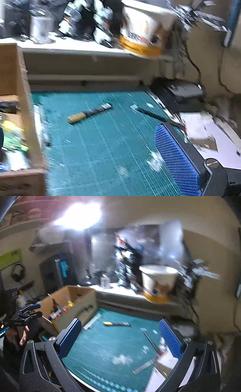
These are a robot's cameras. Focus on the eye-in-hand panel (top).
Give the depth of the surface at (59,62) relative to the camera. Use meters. Approximately 0.542 m
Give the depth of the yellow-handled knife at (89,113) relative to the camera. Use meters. Approximately 0.469 m
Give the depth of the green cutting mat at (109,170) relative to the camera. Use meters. Approximately 0.350 m
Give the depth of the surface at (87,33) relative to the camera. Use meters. Approximately 0.519 m
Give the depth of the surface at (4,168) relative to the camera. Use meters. Approximately 0.236 m
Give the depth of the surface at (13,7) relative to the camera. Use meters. Approximately 0.356 m
